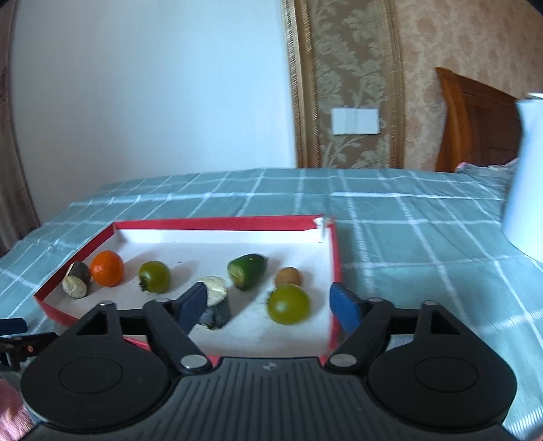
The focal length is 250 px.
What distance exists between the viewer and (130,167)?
0.841 m

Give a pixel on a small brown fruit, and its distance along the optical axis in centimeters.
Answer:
(287,276), 22.1 centimeters

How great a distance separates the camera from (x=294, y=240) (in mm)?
304

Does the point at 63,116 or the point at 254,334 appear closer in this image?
the point at 254,334

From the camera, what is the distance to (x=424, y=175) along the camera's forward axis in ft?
1.674

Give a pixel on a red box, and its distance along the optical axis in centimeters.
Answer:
[334, 244], 24.0 centimeters

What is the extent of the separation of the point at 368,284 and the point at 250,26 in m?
0.871

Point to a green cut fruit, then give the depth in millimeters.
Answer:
(247, 271), 231 millimeters

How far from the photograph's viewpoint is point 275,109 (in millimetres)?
809

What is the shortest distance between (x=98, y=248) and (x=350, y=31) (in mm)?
909

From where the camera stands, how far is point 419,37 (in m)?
0.668

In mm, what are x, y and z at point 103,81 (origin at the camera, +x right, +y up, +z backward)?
(-619, 539, -680)

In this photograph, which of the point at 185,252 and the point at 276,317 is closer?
the point at 276,317

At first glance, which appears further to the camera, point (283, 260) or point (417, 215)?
point (417, 215)

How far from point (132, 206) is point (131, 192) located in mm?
122

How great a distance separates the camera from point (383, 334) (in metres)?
0.069

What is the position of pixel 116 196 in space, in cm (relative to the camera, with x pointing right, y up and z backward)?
(-39.4, 7.5, -56.7)

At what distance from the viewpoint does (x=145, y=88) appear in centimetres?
72.2

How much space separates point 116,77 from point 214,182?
630 mm

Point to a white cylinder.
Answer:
(526, 176)

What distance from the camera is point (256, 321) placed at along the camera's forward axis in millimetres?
206
